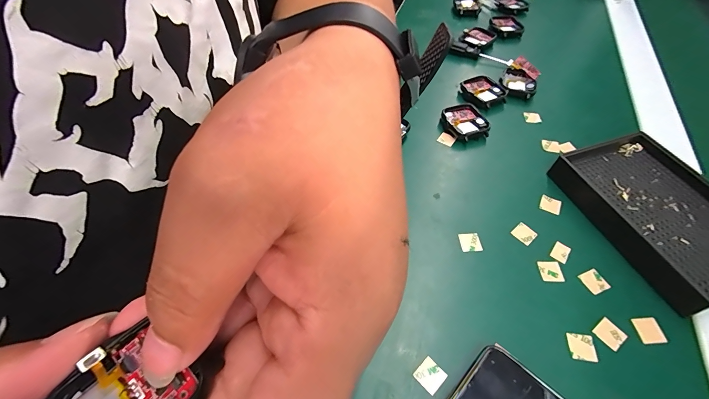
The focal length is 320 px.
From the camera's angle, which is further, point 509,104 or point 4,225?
point 509,104

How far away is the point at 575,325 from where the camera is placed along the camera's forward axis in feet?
0.693

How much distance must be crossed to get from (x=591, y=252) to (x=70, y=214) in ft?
1.084

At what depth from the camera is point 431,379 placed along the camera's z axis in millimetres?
193

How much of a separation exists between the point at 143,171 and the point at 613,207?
31.6cm

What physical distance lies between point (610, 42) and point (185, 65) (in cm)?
53.4

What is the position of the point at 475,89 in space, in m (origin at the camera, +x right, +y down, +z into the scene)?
(0.133, -0.121, 0.354)

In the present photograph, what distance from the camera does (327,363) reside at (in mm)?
74

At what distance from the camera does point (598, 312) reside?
21.5 centimetres

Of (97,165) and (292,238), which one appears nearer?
(292,238)

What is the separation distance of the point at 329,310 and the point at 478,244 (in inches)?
7.83

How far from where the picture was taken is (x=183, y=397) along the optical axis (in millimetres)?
95

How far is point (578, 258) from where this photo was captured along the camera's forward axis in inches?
9.44

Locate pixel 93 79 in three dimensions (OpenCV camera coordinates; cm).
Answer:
(-11.3, -5.2, 13.9)

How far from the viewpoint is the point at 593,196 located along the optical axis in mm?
251

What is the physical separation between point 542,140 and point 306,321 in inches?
12.58

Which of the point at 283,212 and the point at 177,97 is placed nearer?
the point at 283,212

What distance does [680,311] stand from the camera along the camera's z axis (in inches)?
8.36

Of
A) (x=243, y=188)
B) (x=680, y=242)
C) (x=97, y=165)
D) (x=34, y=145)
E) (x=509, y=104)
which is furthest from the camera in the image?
(x=509, y=104)

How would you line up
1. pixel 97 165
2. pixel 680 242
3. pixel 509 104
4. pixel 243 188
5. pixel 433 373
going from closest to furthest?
pixel 243 188
pixel 97 165
pixel 433 373
pixel 680 242
pixel 509 104

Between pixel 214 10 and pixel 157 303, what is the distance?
161mm

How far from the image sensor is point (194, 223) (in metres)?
0.075

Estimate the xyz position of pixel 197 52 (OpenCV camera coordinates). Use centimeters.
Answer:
(-8.6, -8.0, 17.5)
